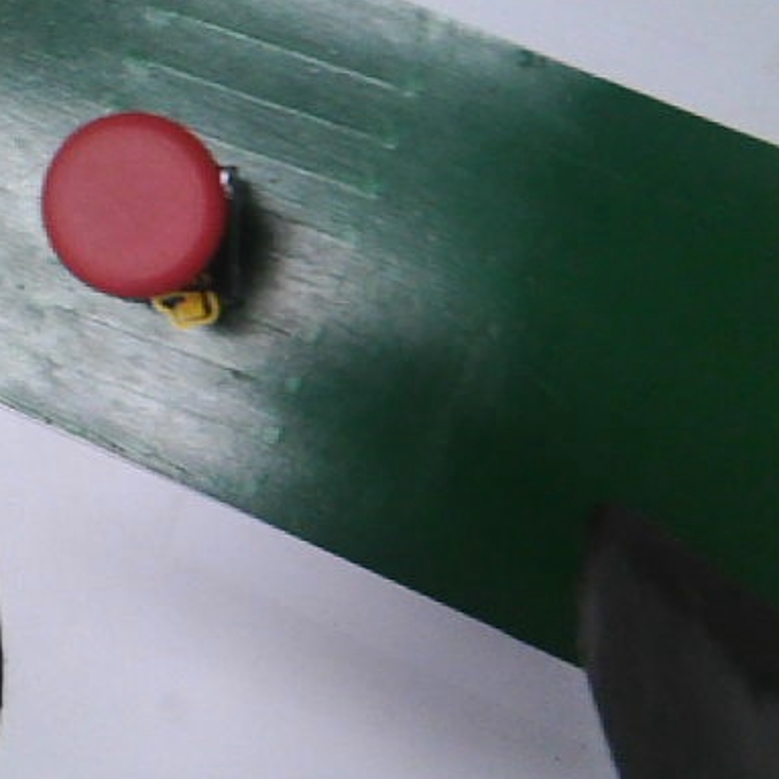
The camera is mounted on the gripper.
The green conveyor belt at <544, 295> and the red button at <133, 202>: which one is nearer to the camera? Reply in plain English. Comparing the green conveyor belt at <544, 295> and the red button at <133, 202>, the smaller distance from the camera belongs to the red button.
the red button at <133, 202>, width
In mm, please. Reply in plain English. The real width of the red button at <133, 202> is roughly 36 mm.
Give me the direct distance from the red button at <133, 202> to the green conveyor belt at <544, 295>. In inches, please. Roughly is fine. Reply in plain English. The 3D distance between the red button at <133, 202> and the green conveyor belt at <544, 295> comes to 5 in.
